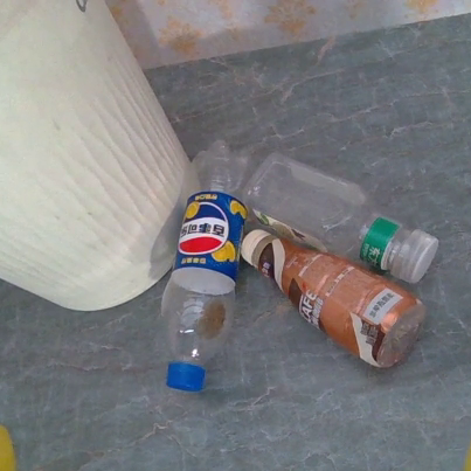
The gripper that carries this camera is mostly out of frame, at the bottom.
To get my fingers lined up with the brown bottle located at x=372, y=316, which way and how far do I move sideways? Answer in inches. Answer in JSON. Count left as positive.
Answer: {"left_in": -3.6}
distance from fingertips to the blue-labelled bottle located at x=199, y=295? Answer in inches. Answer in JSON.
Answer: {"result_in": 11.4}
How far must the jaws travel forward to reach the level of the brown bottle located at x=372, y=316? Answer in inches. Answer in JSON.
Answer: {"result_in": 7.8}
